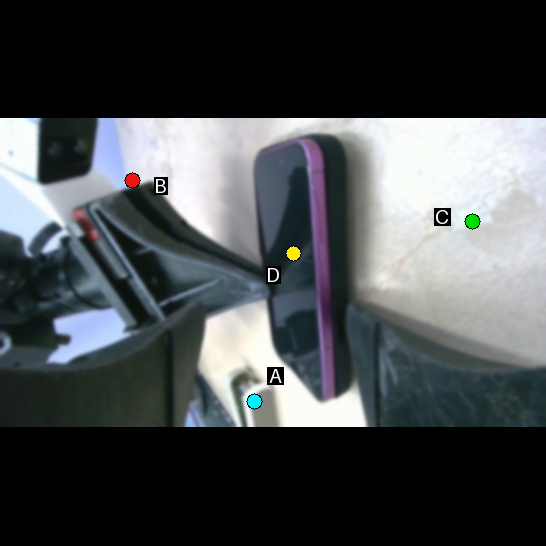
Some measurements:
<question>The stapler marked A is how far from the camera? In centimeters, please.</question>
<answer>25.5</answer>
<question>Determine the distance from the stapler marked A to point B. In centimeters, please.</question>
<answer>48.5</answer>
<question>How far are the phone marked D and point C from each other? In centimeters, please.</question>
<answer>8.3</answer>
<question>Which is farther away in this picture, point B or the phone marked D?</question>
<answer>point B</answer>
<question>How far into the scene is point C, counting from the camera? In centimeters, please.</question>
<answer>10.0</answer>
